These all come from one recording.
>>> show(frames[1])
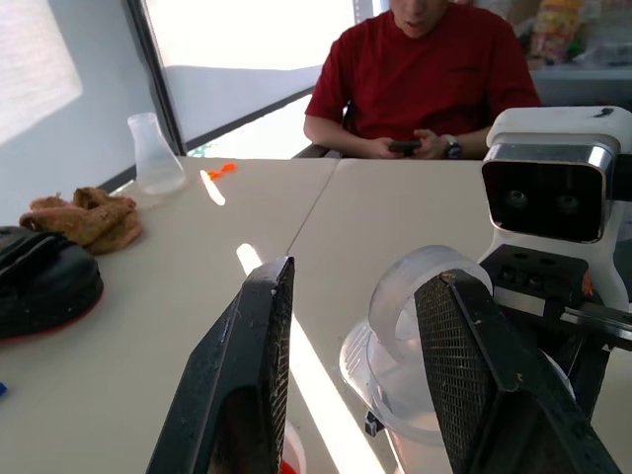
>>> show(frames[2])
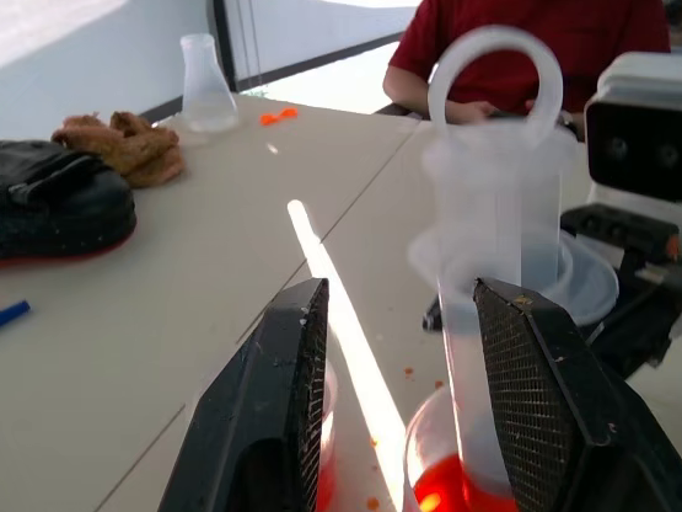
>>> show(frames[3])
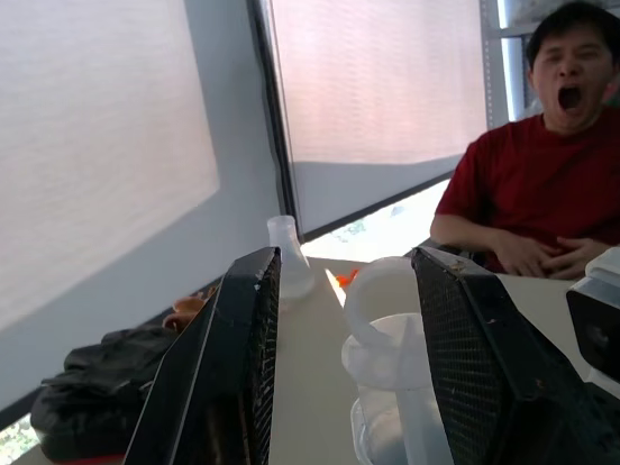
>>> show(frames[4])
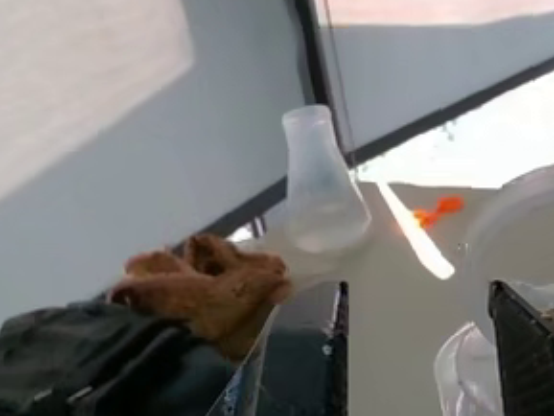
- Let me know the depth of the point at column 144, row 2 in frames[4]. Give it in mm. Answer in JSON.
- {"result_mm": 942}
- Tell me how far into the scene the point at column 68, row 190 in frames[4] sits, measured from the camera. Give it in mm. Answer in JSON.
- {"result_mm": 878}
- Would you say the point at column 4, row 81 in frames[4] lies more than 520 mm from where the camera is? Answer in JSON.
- {"result": true}
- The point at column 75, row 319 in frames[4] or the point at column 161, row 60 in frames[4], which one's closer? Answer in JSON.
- {"result": "point at column 75, row 319 in frames[4]"}
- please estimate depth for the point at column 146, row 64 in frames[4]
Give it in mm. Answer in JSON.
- {"result_mm": 950}
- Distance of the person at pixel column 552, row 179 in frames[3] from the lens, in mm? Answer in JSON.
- {"result_mm": 1017}
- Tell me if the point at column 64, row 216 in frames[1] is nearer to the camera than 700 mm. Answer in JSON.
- {"result": true}
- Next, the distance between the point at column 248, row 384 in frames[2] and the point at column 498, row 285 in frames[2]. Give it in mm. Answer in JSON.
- {"result_mm": 53}
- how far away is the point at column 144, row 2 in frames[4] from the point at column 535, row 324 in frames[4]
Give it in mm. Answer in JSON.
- {"result_mm": 919}
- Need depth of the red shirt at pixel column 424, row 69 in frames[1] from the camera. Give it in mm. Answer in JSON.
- {"result_mm": 988}
